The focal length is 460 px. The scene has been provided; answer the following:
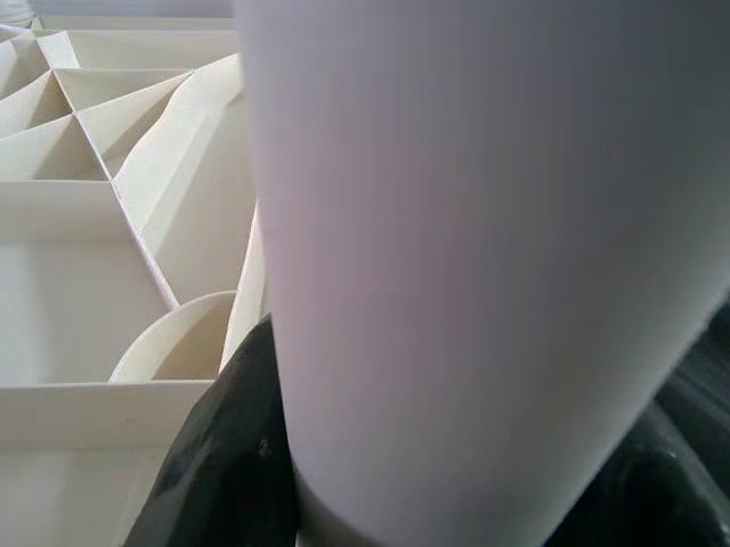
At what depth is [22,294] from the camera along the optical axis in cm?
21.2

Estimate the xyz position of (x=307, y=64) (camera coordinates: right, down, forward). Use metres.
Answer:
(-0.006, -0.021, 0.046)

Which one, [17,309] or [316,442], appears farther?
[17,309]

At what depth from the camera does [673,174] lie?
0.142 feet

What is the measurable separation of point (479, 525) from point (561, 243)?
3.5cm

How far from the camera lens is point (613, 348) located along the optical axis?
5.4cm

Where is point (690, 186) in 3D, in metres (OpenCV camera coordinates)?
(0.032, -0.008, 0.044)

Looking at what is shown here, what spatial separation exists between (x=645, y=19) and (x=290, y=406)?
2.14 inches

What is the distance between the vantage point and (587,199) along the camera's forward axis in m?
0.044

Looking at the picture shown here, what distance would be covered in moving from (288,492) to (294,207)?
0.037m

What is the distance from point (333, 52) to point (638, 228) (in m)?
0.035

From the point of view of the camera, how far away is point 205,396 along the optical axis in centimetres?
6.4

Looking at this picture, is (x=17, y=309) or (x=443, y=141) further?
(x=17, y=309)

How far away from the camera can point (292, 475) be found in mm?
61

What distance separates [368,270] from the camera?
0.052 metres

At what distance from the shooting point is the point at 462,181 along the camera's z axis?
0.045m

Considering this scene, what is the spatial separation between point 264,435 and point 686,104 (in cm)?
5.7

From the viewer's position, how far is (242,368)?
0.214 ft

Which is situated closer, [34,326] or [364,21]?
[364,21]

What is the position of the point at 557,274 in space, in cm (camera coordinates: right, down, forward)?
(2.1, 0.1, 4.8)

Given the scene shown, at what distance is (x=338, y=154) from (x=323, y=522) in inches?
1.86
